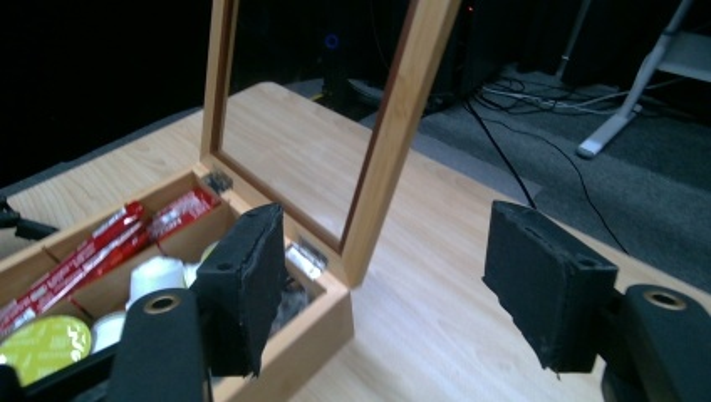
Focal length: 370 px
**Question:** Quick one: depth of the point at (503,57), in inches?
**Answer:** About 74.3 in.

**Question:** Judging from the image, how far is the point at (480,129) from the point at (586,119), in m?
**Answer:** About 0.499 m.

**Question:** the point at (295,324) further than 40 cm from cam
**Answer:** No.

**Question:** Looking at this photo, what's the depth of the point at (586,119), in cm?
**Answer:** About 165.9 cm.

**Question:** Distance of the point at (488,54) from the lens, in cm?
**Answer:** About 171.3 cm.

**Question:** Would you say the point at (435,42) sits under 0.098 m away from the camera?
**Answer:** No.

